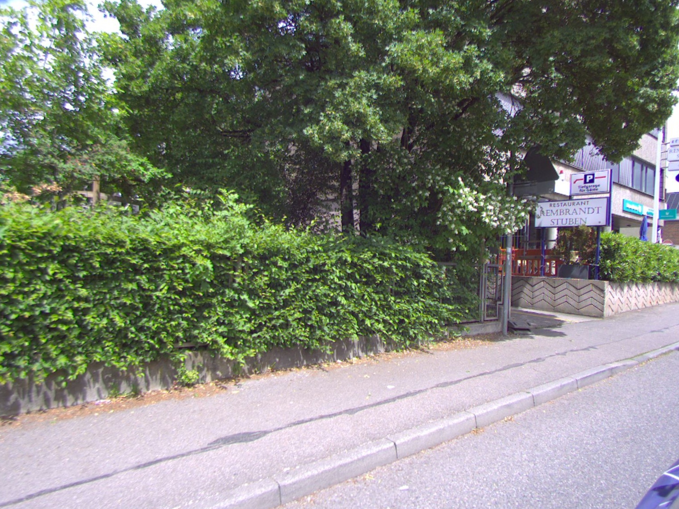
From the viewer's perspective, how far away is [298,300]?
510cm

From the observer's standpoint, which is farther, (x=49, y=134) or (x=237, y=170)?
(x=237, y=170)

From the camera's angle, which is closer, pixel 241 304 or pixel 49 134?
pixel 241 304

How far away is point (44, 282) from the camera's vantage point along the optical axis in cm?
360

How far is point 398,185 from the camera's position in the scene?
780 centimetres

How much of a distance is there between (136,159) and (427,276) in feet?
15.0

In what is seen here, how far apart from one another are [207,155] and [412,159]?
3326mm

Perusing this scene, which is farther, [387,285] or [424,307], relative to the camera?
[424,307]

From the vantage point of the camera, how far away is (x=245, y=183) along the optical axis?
657 centimetres

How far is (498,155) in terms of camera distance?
7235 millimetres

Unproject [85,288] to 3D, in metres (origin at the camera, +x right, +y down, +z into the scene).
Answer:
(-2.21, 0.29, 3.76)

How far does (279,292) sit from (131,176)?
12.2ft

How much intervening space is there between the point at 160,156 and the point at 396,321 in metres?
4.55

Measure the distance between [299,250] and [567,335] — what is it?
534 centimetres

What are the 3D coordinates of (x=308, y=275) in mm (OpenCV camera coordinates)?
(-366, 240, 5159)

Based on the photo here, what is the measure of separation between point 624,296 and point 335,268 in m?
9.53

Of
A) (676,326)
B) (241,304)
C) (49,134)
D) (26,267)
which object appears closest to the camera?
(26,267)

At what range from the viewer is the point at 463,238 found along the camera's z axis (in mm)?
7210

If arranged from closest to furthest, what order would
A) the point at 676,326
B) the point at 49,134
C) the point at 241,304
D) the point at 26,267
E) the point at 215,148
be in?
1. the point at 26,267
2. the point at 241,304
3. the point at 49,134
4. the point at 215,148
5. the point at 676,326

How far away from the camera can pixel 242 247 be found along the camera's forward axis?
15.2 feet

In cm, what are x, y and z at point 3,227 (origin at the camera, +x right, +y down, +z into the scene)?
(-263, -20, 336)

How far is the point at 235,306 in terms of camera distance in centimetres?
460

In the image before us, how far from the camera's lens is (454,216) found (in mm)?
6701
